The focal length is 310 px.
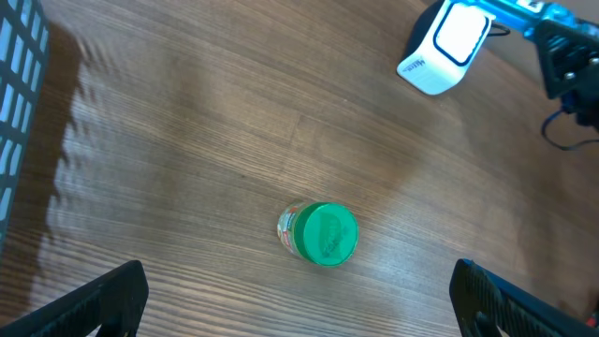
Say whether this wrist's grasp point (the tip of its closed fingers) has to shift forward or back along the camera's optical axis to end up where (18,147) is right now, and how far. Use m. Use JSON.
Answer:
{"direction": "forward", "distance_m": 0.153}

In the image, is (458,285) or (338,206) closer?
(458,285)

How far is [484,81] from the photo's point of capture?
55.6cm

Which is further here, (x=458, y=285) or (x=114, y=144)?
(x=114, y=144)

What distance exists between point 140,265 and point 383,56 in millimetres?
464

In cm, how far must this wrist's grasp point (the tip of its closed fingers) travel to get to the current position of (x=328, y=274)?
32.7

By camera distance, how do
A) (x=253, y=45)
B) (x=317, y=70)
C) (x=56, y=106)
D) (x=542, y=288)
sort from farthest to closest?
(x=542, y=288), (x=317, y=70), (x=253, y=45), (x=56, y=106)

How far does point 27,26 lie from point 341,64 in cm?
34.2

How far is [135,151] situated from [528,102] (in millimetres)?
702

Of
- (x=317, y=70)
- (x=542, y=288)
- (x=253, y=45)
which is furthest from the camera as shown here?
(x=542, y=288)

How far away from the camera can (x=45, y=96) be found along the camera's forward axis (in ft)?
0.98

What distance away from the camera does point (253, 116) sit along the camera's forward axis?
0.38 m

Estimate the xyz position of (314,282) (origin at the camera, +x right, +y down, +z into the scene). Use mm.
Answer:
(19, 147, 394)

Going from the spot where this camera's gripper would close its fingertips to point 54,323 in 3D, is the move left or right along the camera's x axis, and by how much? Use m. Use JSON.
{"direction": "left", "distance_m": 0.049}

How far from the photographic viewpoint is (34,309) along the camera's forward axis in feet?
0.93

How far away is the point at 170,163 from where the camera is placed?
34.0cm

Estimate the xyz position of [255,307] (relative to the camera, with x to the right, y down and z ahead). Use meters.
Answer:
(-0.053, 0.166, 0.362)

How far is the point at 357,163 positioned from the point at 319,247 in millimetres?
166

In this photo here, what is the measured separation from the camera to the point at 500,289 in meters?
0.07

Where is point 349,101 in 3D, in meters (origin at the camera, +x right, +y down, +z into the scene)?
(0.071, -0.098, 0.438)

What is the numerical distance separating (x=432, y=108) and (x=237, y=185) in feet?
1.13

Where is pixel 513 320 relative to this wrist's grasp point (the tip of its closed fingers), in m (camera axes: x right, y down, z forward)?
(0.049, 0.000, -0.028)

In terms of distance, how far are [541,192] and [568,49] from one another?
38.8 centimetres

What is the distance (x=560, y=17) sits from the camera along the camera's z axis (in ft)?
1.02

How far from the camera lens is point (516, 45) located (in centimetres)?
55.9

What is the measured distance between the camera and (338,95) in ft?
1.42

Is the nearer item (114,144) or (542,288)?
(114,144)
